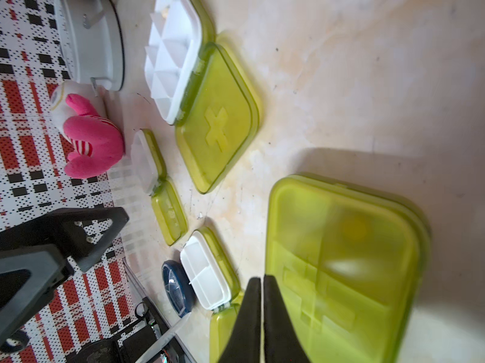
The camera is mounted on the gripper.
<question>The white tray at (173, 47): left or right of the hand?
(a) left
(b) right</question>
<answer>a</answer>
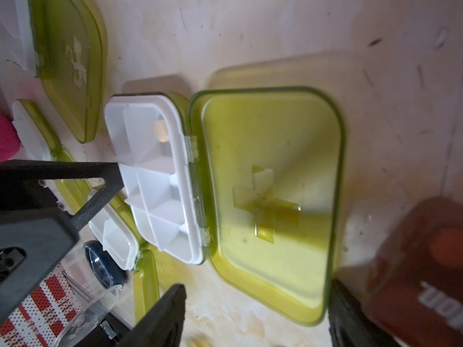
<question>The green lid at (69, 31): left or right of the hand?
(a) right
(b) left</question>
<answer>b</answer>
